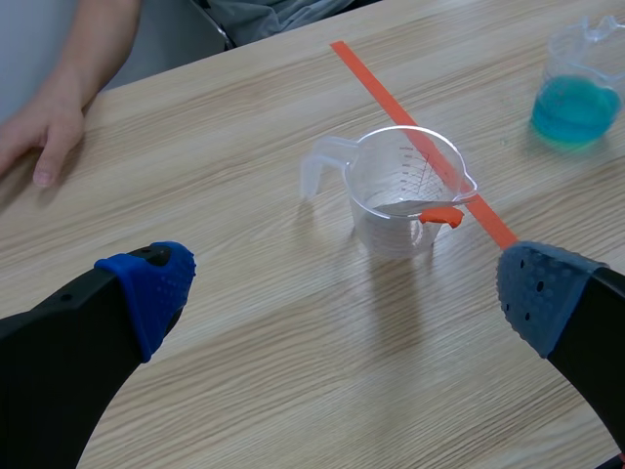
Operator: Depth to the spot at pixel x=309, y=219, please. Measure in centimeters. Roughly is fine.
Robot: 38 centimeters
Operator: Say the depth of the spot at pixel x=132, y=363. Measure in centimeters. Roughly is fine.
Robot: 9 centimeters
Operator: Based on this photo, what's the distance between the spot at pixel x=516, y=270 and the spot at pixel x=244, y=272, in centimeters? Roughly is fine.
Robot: 28 centimeters
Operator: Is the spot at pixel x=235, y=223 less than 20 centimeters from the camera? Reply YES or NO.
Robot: NO
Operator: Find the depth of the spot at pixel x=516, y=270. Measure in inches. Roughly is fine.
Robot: 4 inches
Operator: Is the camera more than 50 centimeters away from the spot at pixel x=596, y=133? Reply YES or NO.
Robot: NO
